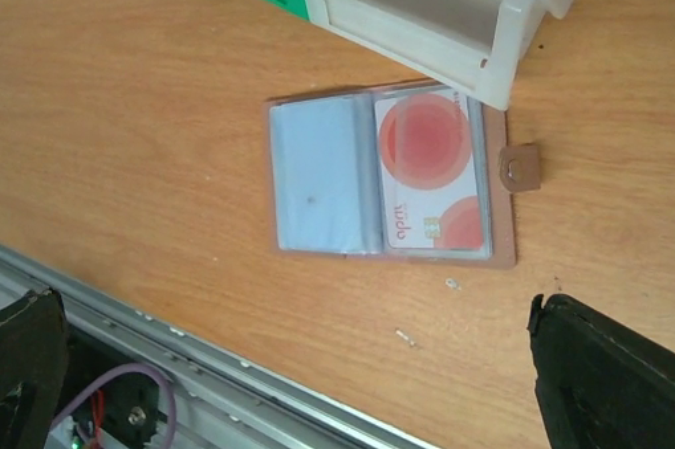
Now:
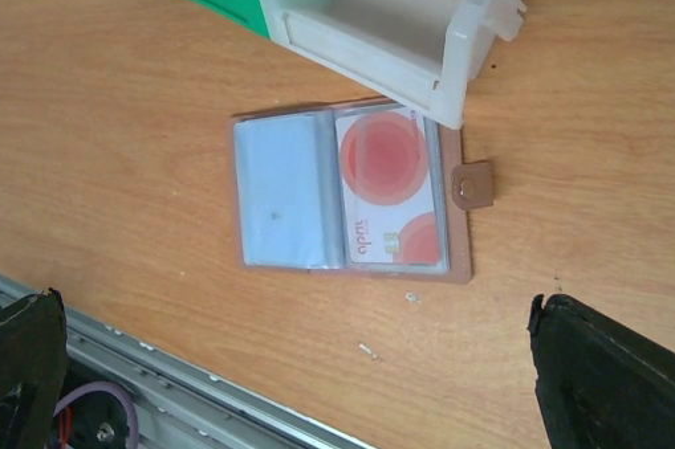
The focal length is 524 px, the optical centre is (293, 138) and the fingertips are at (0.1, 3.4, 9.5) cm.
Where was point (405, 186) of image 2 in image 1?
[447, 170]
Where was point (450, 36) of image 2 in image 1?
[503, 10]
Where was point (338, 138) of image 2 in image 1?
[377, 121]
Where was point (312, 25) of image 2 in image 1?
[354, 5]
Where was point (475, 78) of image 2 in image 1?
[523, 58]
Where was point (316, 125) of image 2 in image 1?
[354, 107]
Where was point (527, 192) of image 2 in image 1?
[575, 176]
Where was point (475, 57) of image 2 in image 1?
[526, 34]
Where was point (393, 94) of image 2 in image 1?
[436, 75]
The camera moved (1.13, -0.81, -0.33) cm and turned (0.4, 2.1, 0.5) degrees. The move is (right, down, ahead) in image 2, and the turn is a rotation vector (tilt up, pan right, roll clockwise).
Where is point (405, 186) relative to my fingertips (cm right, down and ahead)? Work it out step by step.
In image 1: (447, 170)
Lens distortion: small
With the camera's turn undone = (447, 170) rotated by (-0.4, -2.1, -0.5) degrees = (427, 172)
Parallax in x = 427 - 405 = 22 px
Pixels from centre = 427 - 293 = 134 px
Depth = (focal length * move right - pixels from centre * move ahead) / parallax = (524 * 1.13 - 134 * (-0.33)) / 22 = (592.12 - (-44.22)) / 22 = 636.34 / 22 = 28.9 cm
Right of the camera = (x - centre x) * depth / focal length = (405 - 293) * 28.9 / 524 = 6.2 cm
Down from the camera = (y - centre y) * depth / focal length = (186 - 138) * 28.9 / 524 = 2.6 cm
Offset = (right, down, depth) - fingertips = (6.2, 2.6, 28.9) - (0.1, 3.4, 9.5) = (6.1, -0.8, 19.4) cm
Between the fingers? no
